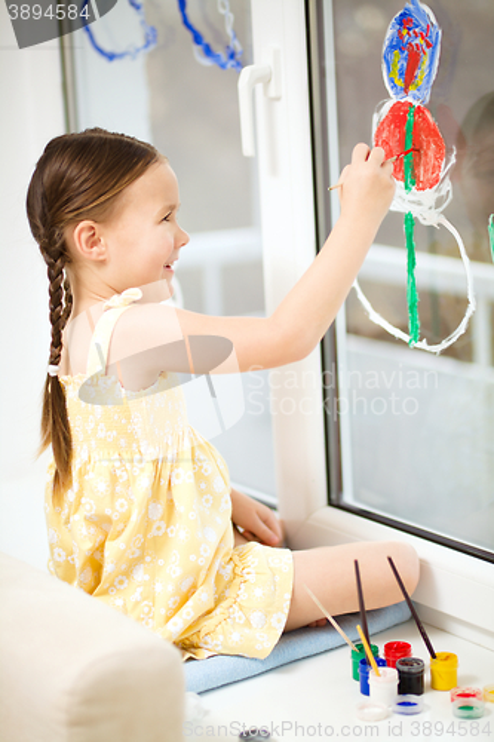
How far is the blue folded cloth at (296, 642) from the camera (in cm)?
200.7
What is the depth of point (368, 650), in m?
1.920
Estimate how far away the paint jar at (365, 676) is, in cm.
193.4
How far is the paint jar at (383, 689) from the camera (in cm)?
191.2
